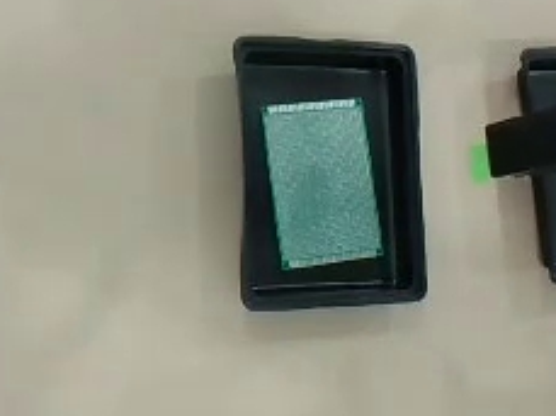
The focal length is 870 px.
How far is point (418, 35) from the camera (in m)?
0.673
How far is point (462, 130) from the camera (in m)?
0.683
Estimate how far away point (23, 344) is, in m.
0.569
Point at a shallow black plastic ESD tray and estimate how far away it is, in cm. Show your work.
Location: (275, 69)
Edge pixels: (245, 174), (419, 169)
Apparent size = √((419 - 245)² + (174 - 169)²) = 174 px
True size ≈ 12.8 cm
Distance from the camera = focal length × true size / apparent size = 870 × 12.8 / 174 = 64.0 cm
